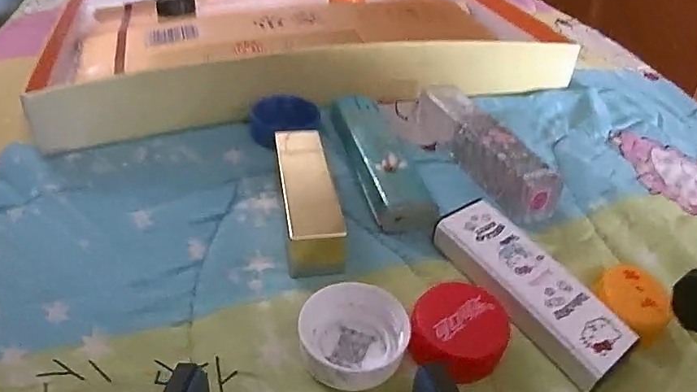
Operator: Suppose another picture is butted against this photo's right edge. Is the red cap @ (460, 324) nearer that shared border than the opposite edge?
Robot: yes
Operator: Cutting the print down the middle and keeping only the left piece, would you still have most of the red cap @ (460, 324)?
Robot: no
